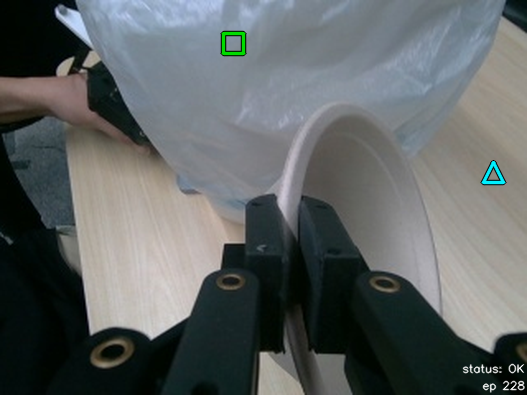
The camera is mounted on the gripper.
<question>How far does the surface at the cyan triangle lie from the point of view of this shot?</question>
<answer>around 0.373 metres</answer>
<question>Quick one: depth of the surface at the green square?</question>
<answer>around 0.150 metres</answer>
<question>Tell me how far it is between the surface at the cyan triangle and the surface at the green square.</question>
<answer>around 0.335 metres</answer>
